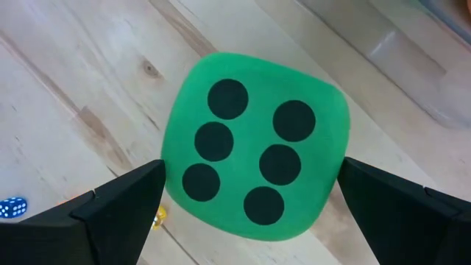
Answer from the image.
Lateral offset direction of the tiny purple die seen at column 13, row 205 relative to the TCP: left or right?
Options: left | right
left
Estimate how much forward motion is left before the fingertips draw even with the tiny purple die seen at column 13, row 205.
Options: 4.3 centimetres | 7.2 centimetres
7.2 centimetres
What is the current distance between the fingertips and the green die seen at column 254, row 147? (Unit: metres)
0.015 metres
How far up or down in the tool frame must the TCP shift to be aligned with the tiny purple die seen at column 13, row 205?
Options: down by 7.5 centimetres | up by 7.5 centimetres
down by 7.5 centimetres
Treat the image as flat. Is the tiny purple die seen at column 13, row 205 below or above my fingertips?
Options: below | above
below
